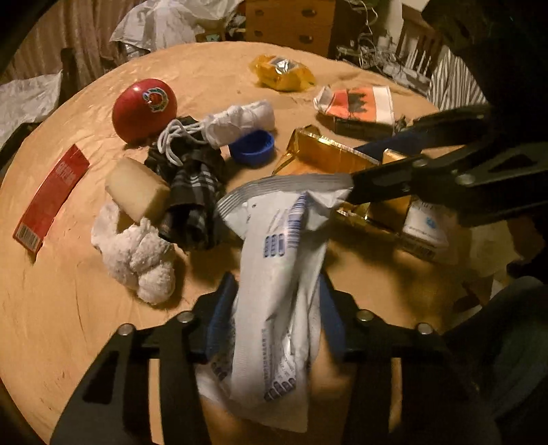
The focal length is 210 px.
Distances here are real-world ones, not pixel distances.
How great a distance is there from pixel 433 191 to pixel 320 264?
0.220ft

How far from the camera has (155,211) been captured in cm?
9.7

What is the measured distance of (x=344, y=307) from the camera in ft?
0.275

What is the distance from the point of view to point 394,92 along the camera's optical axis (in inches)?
11.21

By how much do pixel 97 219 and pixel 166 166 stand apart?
0.216 ft

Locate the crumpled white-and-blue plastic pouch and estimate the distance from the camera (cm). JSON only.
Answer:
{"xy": [277, 274], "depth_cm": 8.0}

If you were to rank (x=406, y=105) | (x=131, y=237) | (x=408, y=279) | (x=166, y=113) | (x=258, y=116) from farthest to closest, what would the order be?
(x=406, y=105) → (x=166, y=113) → (x=258, y=116) → (x=408, y=279) → (x=131, y=237)

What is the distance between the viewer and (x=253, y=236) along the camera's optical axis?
0.093 meters

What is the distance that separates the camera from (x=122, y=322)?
3.55 inches

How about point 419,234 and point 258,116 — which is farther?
point 258,116

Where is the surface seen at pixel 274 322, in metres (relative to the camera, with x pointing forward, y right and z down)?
(0.078, -0.001, 0.039)

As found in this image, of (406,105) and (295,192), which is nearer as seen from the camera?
(295,192)

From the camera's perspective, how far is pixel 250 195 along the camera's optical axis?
102mm

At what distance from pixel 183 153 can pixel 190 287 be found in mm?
83

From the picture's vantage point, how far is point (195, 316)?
0.077 m

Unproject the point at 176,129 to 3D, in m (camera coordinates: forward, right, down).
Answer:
(0.118, -0.067, -0.064)

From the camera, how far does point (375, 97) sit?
16.0 centimetres

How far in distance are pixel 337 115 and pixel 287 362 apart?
19.5 centimetres
